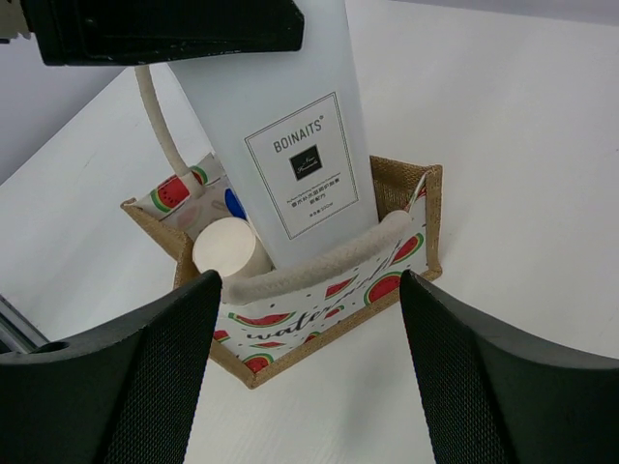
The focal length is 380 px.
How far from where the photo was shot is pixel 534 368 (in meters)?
0.061

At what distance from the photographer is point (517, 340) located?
82 millimetres

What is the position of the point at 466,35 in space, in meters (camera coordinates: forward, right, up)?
(0.522, 0.213, 0.279)

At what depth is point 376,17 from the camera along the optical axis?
59.3cm

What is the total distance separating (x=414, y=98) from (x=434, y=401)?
1.470ft

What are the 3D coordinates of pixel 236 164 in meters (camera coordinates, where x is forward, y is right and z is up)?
(0.188, -0.038, 0.035)

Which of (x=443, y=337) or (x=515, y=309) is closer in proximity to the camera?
(x=443, y=337)

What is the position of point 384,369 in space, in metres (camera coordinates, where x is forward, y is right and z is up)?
(0.334, 0.062, -0.119)

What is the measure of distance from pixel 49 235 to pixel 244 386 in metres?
0.376

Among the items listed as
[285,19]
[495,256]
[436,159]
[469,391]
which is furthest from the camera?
[436,159]

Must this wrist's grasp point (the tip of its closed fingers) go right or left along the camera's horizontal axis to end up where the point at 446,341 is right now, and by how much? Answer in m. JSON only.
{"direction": "right", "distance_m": 0.036}

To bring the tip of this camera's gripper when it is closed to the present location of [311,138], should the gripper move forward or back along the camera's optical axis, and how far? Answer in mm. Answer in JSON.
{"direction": "forward", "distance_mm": 46}

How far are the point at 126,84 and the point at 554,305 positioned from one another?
724 mm

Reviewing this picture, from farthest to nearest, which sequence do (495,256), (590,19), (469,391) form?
(590,19), (495,256), (469,391)

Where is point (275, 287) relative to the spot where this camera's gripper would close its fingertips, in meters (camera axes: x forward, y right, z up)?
(0.086, -0.023, -0.016)

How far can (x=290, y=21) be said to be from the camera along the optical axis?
0.474ft

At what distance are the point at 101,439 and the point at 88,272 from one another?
1.549ft

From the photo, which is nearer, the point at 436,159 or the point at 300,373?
the point at 300,373

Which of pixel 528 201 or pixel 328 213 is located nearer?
pixel 328 213

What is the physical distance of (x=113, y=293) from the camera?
1.469 ft

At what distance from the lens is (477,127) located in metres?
0.439

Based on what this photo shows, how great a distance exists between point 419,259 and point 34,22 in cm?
30.0

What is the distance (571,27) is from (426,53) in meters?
0.181

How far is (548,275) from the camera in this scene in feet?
1.111

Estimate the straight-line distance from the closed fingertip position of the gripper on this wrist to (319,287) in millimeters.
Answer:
125

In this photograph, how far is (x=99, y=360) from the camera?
6.9cm

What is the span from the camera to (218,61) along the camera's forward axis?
152 mm
